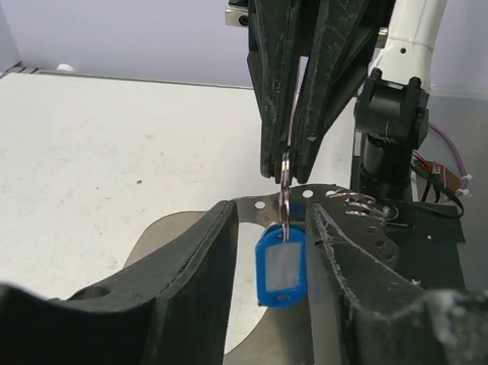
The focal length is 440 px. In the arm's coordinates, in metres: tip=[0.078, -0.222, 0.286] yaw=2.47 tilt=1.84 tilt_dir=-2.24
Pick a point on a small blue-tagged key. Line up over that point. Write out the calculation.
Small blue-tagged key: at (279, 252)
Going straight down, the gripper lands at: (270, 263)
Error right in the image ~ 0.003 m
Error up in the image ~ 0.004 m
Image right, in the arm's axes = (cos(yaw), sin(yaw)) = (cos(2.47), sin(2.47)) = (-0.783, 0.622)
Image up, in the arm's axes = (-sin(yaw), cos(yaw)) = (-0.622, -0.783)
Move = error right * image right + error up * image up = 0.003 * (-0.783, 0.622) + 0.004 * (-0.622, -0.783) = (-0.005, -0.001) m
Goal = tip + move = (0.078, -0.222) + (-0.005, -0.001) = (0.073, -0.223) m
Length of the move = sqrt((-0.005)**2 + (-0.001)**2) = 0.005 m
Lined up already (within 0.02 m)? 0.005 < 0.02, so yes
